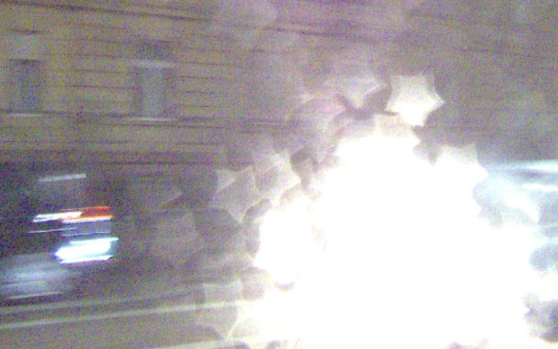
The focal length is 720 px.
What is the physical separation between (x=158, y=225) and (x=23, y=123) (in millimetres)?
6615

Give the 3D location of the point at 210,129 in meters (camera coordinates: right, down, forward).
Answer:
(-1.79, -1.18, 19.52)

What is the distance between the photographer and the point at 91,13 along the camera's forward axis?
18154 millimetres

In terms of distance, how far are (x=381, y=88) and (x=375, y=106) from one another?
0.57 m

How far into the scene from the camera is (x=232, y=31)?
19838mm

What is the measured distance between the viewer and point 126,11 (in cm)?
1850

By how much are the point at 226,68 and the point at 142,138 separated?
9.59ft

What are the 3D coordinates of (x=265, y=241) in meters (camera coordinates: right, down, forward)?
(-0.15, 0.84, 9.59)

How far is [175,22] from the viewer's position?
19.0 metres

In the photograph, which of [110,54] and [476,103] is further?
[476,103]

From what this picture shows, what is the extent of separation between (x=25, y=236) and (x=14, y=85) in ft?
37.7

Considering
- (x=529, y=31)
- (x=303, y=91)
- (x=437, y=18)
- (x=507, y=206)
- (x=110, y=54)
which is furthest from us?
(x=529, y=31)

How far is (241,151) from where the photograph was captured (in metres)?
20.0

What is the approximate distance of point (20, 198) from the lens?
25.3 feet

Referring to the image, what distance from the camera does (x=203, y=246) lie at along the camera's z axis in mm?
9346

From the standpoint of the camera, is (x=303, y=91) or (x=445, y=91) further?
(x=445, y=91)

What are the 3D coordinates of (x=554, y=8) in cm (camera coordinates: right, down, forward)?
(979, -567, 2435)

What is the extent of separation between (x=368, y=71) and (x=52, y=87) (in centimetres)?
918

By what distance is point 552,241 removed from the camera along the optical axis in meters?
5.00

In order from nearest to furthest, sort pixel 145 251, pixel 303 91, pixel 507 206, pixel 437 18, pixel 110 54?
pixel 507 206, pixel 145 251, pixel 110 54, pixel 303 91, pixel 437 18

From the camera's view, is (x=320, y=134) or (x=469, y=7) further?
(x=469, y=7)

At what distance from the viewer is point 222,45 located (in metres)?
19.5

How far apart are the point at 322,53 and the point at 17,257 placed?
14543mm
